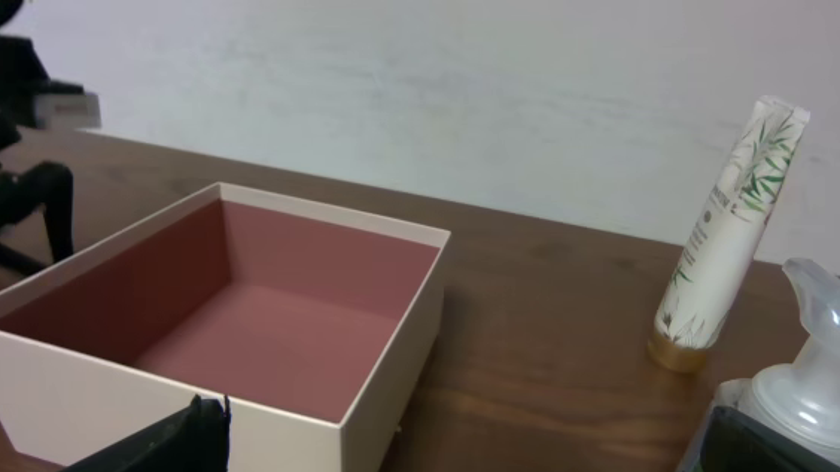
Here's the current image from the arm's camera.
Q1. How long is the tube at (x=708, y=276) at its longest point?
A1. ~204 mm

